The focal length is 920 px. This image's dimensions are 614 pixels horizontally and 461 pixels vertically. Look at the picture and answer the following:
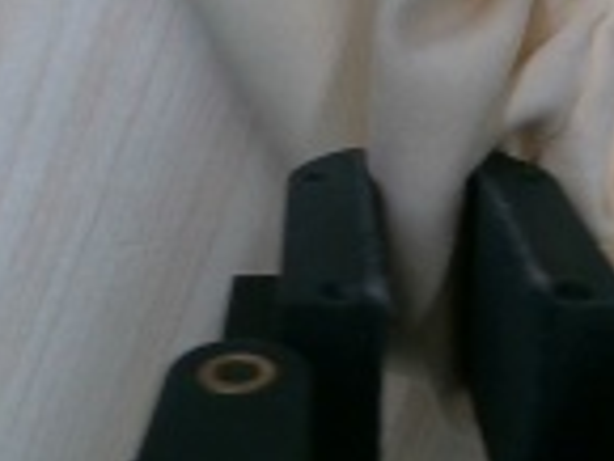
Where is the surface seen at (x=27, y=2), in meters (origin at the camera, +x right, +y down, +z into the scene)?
(-0.044, -0.037, 0.146)

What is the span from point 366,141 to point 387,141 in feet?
0.047

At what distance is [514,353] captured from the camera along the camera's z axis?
0.276 ft

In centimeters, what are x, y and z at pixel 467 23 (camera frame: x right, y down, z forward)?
(2.1, -2.7, 11.9)

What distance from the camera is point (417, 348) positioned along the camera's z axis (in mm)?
110

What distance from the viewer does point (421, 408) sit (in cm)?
11.3

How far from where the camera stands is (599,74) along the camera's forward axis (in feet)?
0.405

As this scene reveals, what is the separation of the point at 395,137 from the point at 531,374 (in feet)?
0.142

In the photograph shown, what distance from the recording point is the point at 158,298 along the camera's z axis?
137mm

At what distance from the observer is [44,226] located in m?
0.141

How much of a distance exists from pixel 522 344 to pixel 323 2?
69 mm

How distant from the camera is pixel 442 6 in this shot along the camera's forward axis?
0.119m

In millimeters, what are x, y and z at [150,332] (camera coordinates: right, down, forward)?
(-23, 15, 137)

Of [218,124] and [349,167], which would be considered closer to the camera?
[349,167]

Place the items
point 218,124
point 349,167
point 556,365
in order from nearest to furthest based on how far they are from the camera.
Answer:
1. point 556,365
2. point 349,167
3. point 218,124

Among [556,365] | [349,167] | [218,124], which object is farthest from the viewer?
[218,124]

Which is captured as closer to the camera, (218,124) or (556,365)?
(556,365)

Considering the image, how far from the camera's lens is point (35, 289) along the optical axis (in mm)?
140

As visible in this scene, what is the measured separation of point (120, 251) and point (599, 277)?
79mm

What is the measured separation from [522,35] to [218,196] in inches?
1.97

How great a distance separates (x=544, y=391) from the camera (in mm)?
77

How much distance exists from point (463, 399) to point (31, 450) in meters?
0.066
